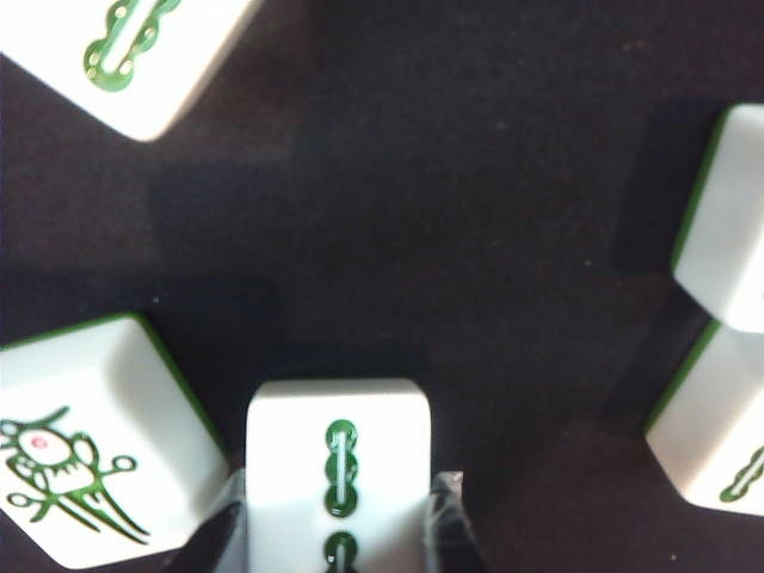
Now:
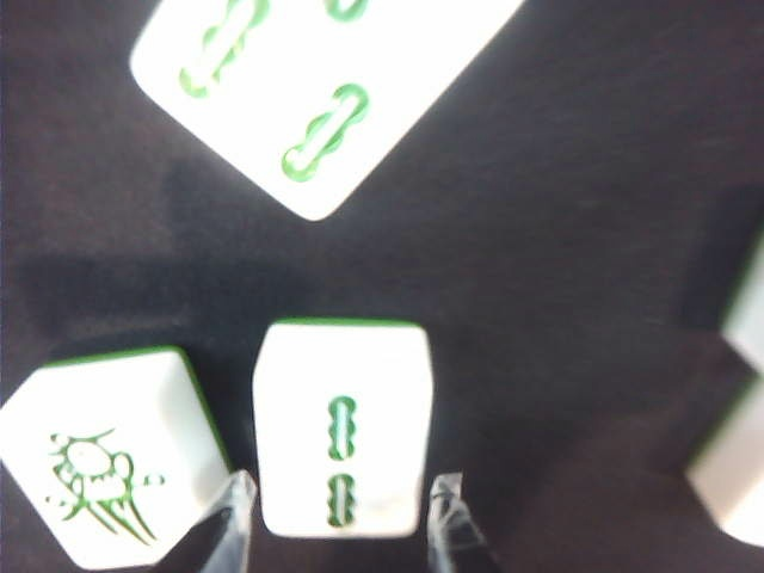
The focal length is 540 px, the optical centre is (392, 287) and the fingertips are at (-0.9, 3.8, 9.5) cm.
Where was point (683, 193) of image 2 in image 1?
[615, 110]
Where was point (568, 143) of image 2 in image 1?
[474, 52]
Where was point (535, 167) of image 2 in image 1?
[438, 84]
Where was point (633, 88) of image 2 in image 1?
out of view
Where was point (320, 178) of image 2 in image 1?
[139, 84]
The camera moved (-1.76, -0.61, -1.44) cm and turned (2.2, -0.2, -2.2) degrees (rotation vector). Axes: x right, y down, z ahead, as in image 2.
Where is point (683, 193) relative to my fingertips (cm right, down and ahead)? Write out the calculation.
Match in image 1: (615, 110)
Lens distortion: small
Without the rotation = (615, 110) rotated by (-2.2, 0.2, 2.2) degrees = (621, 141)
Parallax in x = 621 - 683 = -62 px
Pixels from centre = 621 - 392 = 229 px
Depth = (focal length * move right - pixels from centre * move ahead) / parallax = (540 * (-1.76) - 229 * (-1.44)) / (-62) = (-950.4 - (-329.76)) / (-62) = -620.64 / (-62) = 10.0 cm
Right of the camera = (x - centre x) * depth / focal length = (683 - 392) * 10.0 / 540 = 5.4 cm
Down from the camera = (y - centre y) * depth / focal length = (193 - 287) * 10.0 / 540 = -1.7 cm
Offset = (right, down, depth) - fingertips = (5.4, -1.7, 10.0) - (-0.9, 3.8, 9.5) = (6.3, -5.5, 0.5) cm
If I closed now, would that point be between the fingertips? no
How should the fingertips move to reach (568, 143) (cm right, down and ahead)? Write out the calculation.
Match in image 1: (474, 52)
Lens distortion: small
Without the rotation = (474, 52) rotated by (-2.2, 0.2, 2.2) degrees = (483, 79)
Parallax in x = 483 - 568 = -85 px
Pixels from centre = 483 - 392 = 91 px
Depth = (focal length * move right - pixels from centre * move ahead) / parallax = (540 * (-1.76) - 91 * (-1.44)) / (-85) = (-950.4 - (-131.04)) / (-85) = -819.36 / (-85) = 9.6 cm
Right of the camera = (x - centre x) * depth / focal length = (568 - 392) * 9.6 / 540 = 3.1 cm
Down from the camera = (y - centre y) * depth / focal length = (143 - 287) * 9.6 / 540 = -2.6 cm
Offset = (right, down, depth) - fingertips = (3.1, -2.6, 9.6) - (-0.9, 3.8, 9.5) = (4.0, -6.4, 0.1) cm
If I closed now, would that point be between the fingertips? no
